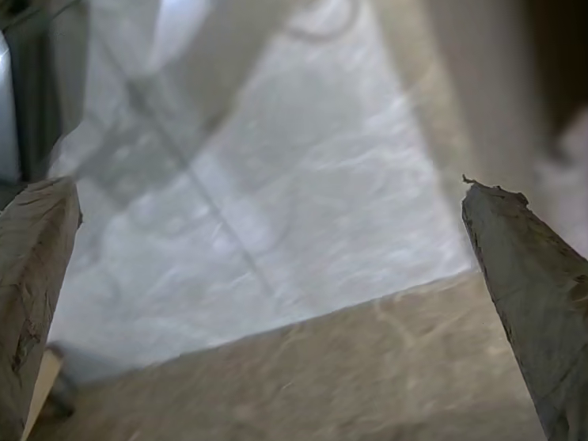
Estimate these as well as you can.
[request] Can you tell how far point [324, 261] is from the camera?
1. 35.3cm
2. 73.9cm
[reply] 2
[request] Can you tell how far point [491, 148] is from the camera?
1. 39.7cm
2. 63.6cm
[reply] 2
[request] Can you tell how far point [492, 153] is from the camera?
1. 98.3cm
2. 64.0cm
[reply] 2
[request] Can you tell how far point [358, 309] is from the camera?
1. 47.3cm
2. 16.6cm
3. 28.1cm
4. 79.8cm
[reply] 4
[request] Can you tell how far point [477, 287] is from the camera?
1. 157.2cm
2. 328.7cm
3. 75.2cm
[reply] 3
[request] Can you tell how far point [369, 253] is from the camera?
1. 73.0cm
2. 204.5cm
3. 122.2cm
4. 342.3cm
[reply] 1
